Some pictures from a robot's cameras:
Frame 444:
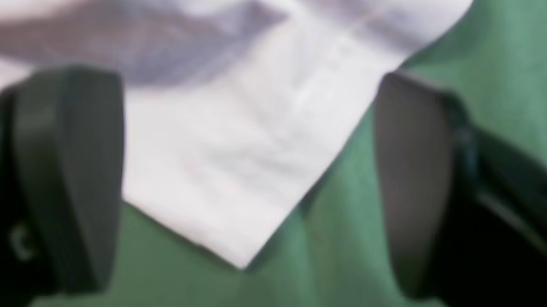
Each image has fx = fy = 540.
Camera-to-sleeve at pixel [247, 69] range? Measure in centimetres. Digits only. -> 20.8
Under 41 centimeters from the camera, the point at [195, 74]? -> Yep
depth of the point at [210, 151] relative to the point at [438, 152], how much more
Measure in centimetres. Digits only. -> 12.5
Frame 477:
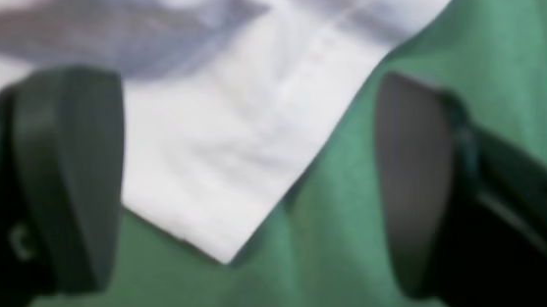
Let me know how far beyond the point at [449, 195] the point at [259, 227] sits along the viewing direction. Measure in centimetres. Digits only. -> 13.4
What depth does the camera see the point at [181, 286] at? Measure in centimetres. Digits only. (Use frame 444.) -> 21.3
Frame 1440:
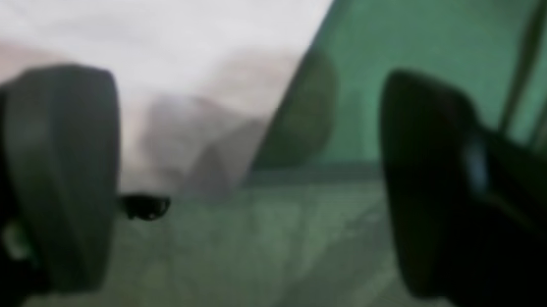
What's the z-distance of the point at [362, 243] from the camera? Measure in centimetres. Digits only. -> 110.4
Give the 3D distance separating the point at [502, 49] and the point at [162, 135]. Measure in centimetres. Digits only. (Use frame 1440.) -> 8.0
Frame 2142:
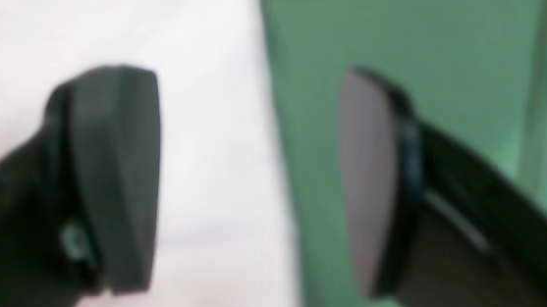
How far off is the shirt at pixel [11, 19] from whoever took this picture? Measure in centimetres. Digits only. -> 23.7
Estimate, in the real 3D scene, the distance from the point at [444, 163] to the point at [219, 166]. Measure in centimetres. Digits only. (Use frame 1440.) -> 6.5
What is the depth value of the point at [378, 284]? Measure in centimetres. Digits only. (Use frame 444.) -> 22.0
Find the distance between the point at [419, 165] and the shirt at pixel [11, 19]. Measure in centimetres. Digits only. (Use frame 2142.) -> 21.7
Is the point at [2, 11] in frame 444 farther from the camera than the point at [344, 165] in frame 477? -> Nope
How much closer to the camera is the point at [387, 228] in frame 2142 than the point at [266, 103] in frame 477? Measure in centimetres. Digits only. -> 12.1
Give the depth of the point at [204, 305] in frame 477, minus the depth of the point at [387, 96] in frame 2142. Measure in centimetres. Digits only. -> 12.1
